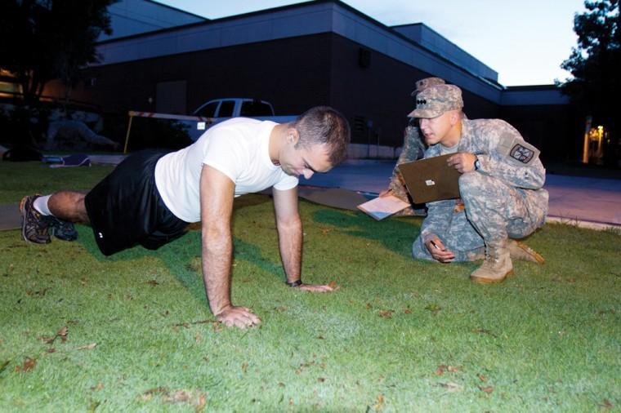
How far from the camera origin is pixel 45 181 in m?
7.35

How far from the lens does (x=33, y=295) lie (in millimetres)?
2688

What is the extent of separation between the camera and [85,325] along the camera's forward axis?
2332 mm

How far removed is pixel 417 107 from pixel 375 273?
1118mm

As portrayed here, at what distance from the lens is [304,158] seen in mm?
2389

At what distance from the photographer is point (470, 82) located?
29.8 meters

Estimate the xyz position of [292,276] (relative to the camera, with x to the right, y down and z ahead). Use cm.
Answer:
(-10, 40, 302)

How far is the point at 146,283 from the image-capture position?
9.83 feet

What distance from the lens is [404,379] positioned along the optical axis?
1.92m

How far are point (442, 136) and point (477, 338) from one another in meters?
1.60

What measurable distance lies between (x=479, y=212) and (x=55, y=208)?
272 centimetres

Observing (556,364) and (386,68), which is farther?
(386,68)

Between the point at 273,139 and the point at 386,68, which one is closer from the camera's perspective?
the point at 273,139

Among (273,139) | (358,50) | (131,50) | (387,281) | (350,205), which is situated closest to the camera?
(273,139)

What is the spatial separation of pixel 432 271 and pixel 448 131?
3.07 ft

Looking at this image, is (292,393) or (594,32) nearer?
(292,393)

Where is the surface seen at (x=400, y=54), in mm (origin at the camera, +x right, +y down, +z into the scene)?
(3862, -6517, 22828)

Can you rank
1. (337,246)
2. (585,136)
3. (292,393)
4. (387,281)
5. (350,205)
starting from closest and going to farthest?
(292,393) < (387,281) < (337,246) < (350,205) < (585,136)

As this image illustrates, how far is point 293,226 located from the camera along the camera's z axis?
9.75ft

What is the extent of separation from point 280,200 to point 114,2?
72.1 feet

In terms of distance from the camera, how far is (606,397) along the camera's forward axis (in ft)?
6.04

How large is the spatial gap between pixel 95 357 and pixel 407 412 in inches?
45.7

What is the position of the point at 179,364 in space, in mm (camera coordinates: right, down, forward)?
(-488, 588, 1984)
